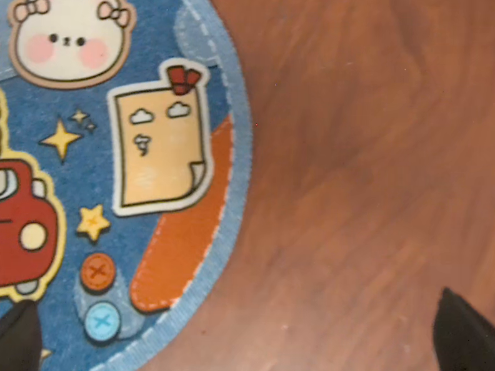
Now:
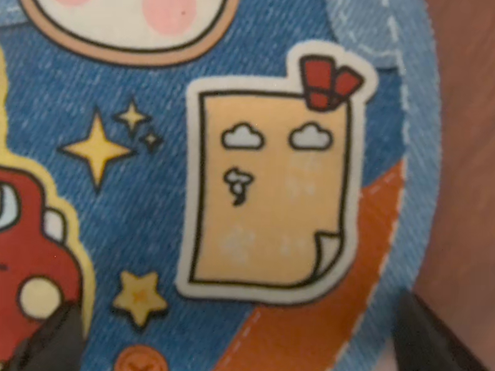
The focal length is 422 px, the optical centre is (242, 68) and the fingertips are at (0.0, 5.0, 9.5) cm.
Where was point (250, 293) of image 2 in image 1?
[157, 206]
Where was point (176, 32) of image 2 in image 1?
[98, 66]
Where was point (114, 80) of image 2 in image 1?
[67, 98]
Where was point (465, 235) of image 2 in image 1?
[273, 150]
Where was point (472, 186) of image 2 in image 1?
[272, 121]
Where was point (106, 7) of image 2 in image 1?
[59, 60]
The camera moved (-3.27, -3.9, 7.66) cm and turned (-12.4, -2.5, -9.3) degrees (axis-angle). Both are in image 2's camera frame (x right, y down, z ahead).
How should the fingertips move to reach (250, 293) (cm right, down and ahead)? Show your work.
In image 1: (157, 206)
Lens distortion: small
With the camera's turn undone = (157, 206) rotated by (12.4, 2.5, 9.3) degrees = (166, 97)
Shift in y = 97 − 293 = -196 px
Pixels from centre = 97 − 68 = 29 px
Depth = (focal length × move down − pixels from centre × move ahead) ÷ shift = (422 × (-3.9) − 29 × 7.66) ÷ (-196) = (-1645.8 − 222.14) ÷ (-196) = -1867.94 ÷ (-196) = 9.5 cm
Right of the camera ≈ 0.2 cm
Down from the camera ≈ 4.8 cm
From the fingertips = (right, down, depth) − fingertips = (0.2, 4.8, 9.5) − (0.0, 5.0, 9.5) = (0.2, -0.2, 0.0) cm
If I closed now, would that point be between the fingertips? yes
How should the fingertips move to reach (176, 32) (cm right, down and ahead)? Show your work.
In image 1: (98, 66)
Lens distortion: small
With the camera's turn undone = (98, 66) rotated by (12.4, 2.5, 9.3) degrees = (124, -48)
Shift in y = -48 − 32 = -80 px
Pixels from centre = -48 − 68 = -116 px
Depth = (focal length × move down − pixels from centre × move ahead) ÷ shift = (422 × (-3.9) − (-116) × 7.66) ÷ (-80) = (-1645.8 − (-888.56)) ÷ (-80) = -757.24 ÷ (-80) = 9.5 cm
Right of the camera = (x − centre x) × depth ÷ focal length = (176 − 242) × 9.5 ÷ 422 = -1.5 cm
Down from the camera = (y − centre y) × depth ÷ focal length = (32 − 68) × 9.5 ÷ 422 = -0.8 cm
From the fingertips = (right, down, depth) − fingertips = (-1.5, -0.8, 9.5) − (0.0, 5.0, 9.5) = (-1.5, -5.8, 0.0) cm
If I closed now, would that point be between the fingertips? no
